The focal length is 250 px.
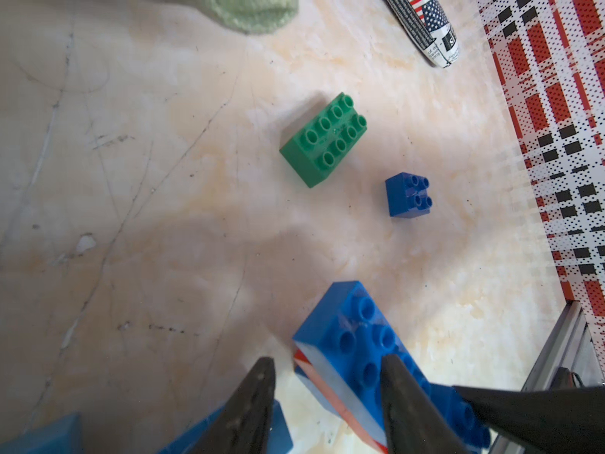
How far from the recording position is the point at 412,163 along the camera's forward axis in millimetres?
246

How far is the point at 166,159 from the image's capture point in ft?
0.439

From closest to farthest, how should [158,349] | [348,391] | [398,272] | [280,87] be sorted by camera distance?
[348,391] → [158,349] → [280,87] → [398,272]

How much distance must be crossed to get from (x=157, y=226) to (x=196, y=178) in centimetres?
2.9

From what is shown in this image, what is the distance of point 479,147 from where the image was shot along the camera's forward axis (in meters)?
0.343

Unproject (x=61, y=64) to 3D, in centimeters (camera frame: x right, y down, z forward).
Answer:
(-10.3, -6.6, 12.0)

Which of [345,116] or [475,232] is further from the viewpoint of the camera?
[475,232]

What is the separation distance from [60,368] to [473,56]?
0.574m

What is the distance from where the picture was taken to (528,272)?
35.9cm

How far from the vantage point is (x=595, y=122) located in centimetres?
40.1

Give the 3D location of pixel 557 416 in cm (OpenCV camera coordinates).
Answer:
(10.1, 7.1, 9.2)

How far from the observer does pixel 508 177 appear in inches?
14.93

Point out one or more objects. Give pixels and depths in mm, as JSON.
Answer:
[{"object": "loose dark blue square brick", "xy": [409, 194], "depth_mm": 205}, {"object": "green eight-stud brick", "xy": [323, 140], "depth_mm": 164}]

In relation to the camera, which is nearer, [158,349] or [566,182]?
[158,349]

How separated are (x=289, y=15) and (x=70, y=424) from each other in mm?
144

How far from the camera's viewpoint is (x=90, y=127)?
0.121 meters

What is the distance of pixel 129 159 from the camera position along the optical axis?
126 mm

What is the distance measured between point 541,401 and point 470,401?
28mm
